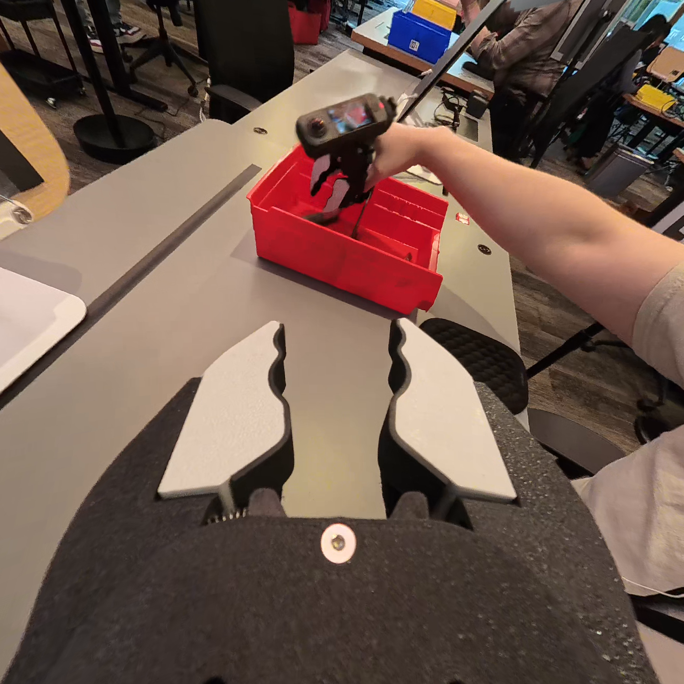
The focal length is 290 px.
Input: Which lies at the greater depth: the spot at (568, 52) or the spot at (198, 92)?
Output: the spot at (198, 92)
Input: Need the farther of the spot at (639, 284) and the spot at (683, 171) from the camera.
Output: the spot at (683, 171)
Input: Which one's further back, the spot at (658, 145) or the spot at (335, 443)?
Output: the spot at (658, 145)
Input: Give the depth of the spot at (95, 373) relative to the camera. Measure in m.
Output: 0.31 meters
